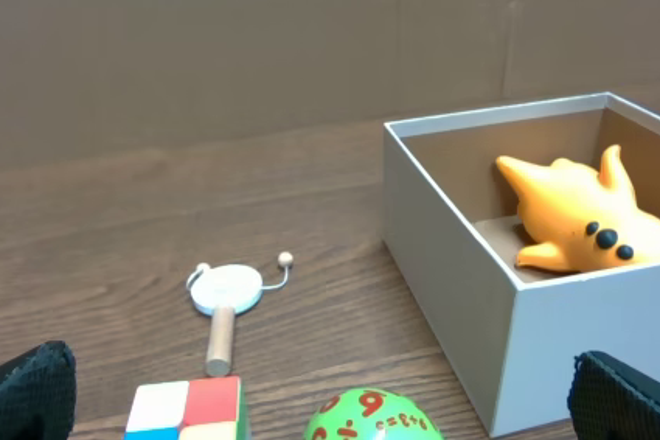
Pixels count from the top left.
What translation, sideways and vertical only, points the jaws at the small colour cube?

Left: 6.2 cm / down: 11.9 cm

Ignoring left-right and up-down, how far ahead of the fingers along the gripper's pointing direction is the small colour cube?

About 8.2 cm

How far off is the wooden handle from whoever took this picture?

About 31.3 cm

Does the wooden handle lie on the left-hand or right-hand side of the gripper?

Left

